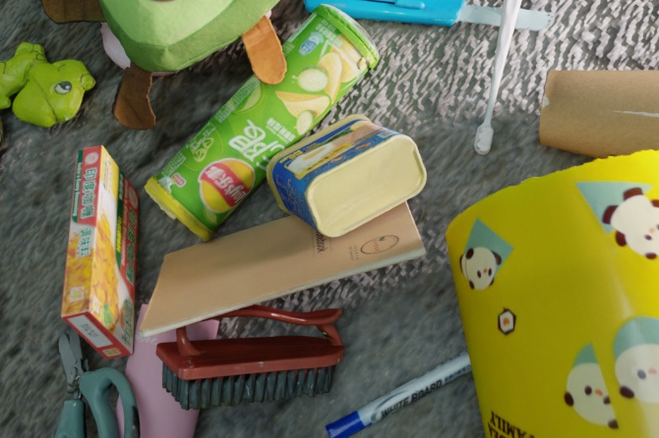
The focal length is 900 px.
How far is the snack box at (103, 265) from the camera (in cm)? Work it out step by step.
Edge pixels: (102, 145), (98, 352)
Real size parallel to the image plane ≈ 16.7 cm
Apparent size = sqrt((102 - 98)^2 + (352 - 145)^2) = 207 px
Distance = focal length * real size / apparent size = 900 * 16.7 / 207 = 72.6 cm
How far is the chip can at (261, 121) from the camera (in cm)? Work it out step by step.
Edge pixels: (358, 26), (170, 217)
Real size parallel to the image plane ≈ 22.5 cm
Apparent size = sqrt((358 - 170)^2 + (217 - 26)^2) = 268 px
Distance = focal length * real size / apparent size = 900 * 22.5 / 268 = 75.6 cm
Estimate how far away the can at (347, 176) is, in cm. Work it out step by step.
Edge pixels: (283, 210), (413, 140)
Real size parallel to the image plane ≈ 11.5 cm
Apparent size = sqrt((413 - 283)^2 + (210 - 140)^2) = 148 px
Distance = focal length * real size / apparent size = 900 * 11.5 / 148 = 69.9 cm
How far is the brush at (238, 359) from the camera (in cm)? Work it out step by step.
Edge pixels: (162, 365), (342, 343)
Real size parallel to the image plane ≈ 13.8 cm
Apparent size = sqrt((342 - 162)^2 + (365 - 343)^2) = 181 px
Distance = focal length * real size / apparent size = 900 * 13.8 / 181 = 68.6 cm
